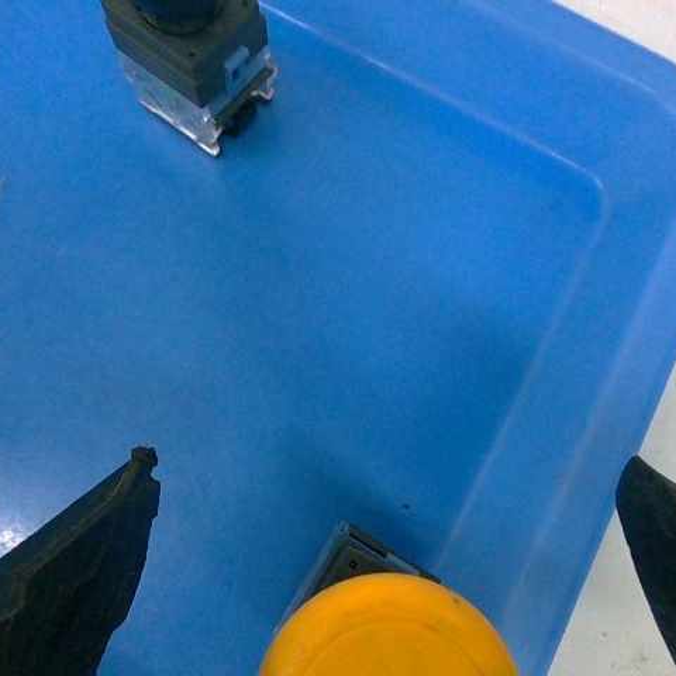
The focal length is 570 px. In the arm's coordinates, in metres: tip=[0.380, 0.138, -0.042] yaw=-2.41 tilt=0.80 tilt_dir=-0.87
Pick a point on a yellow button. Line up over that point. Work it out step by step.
Yellow button: at (385, 626)
Where the gripper would land: (363, 496)
Offset right in the image ~ -0.003 m
Offset up in the image ~ -0.019 m
Image right, in the arm's axes = (cos(yaw), sin(yaw)) = (cos(-2.41), sin(-2.41)) = (-0.744, -0.668)
Image up, in the arm's axes = (-sin(yaw), cos(yaw)) = (0.668, -0.744)
Move = offset right * image right + offset up * image up = -0.003 * (-0.744, -0.668) + (-0.019) * (0.668, -0.744) = (-0.010, 0.016) m
New position = tip + move = (0.380, 0.138) + (-0.010, 0.016) = (0.370, 0.154) m
Length of the move = sqrt((-0.010)**2 + 0.016**2) = 0.019 m
Lined up before moving (within 0.02 m)? 0.019 < 0.02, so yes
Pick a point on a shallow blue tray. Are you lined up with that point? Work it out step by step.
Shallow blue tray: at (610, 351)
Where the gripper would land: (363, 496)
Offset right in the image ~ 0.062 m
Offset up in the image ~ 0.037 m
Image right, in the arm's axes = (cos(yaw), sin(yaw)) = (cos(-2.41), sin(-2.41)) = (-0.744, -0.668)
Image up, in the arm's axes = (-sin(yaw), cos(yaw)) = (0.668, -0.744)
Move = offset right * image right + offset up * image up = 0.062 * (-0.744, -0.668) + 0.037 * (0.668, -0.744) = (-0.021, -0.069) m
New position = tip + move = (0.380, 0.138) + (-0.021, -0.069) = (0.359, 0.069) m
Length of the move = sqrt((-0.021)**2 + (-0.069)**2) = 0.072 m
Lined up (within 0.02 m)? 0.072 >= 0.02, so no
